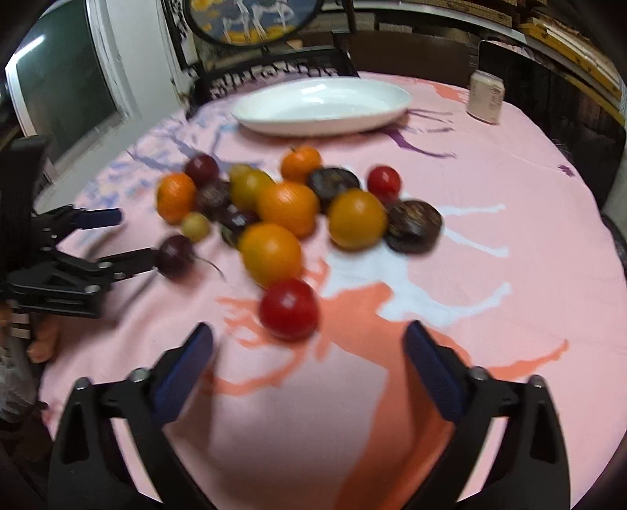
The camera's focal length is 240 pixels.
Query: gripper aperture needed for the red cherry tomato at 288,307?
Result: ~30 millimeters
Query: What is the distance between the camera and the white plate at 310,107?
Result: ~328 millimeters
